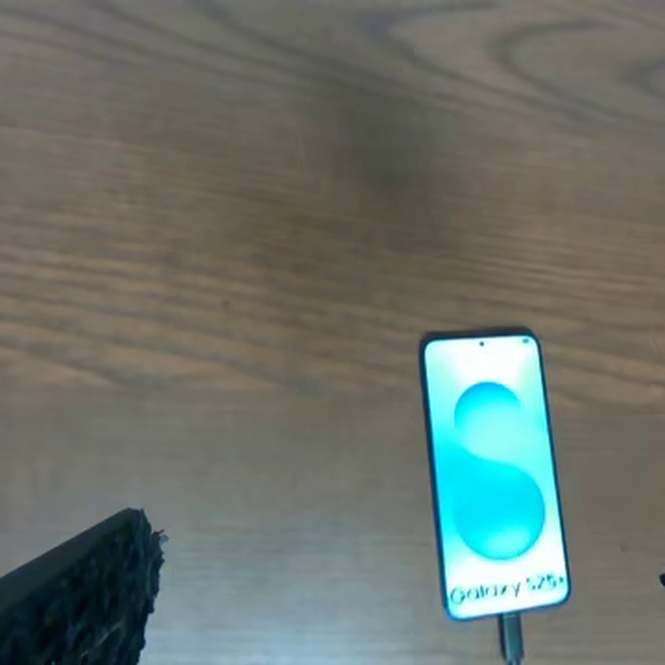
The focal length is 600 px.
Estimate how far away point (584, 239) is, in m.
0.404
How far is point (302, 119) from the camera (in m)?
0.372
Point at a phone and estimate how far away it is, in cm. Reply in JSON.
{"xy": [484, 403], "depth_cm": 35.3}
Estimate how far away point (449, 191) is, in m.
0.386
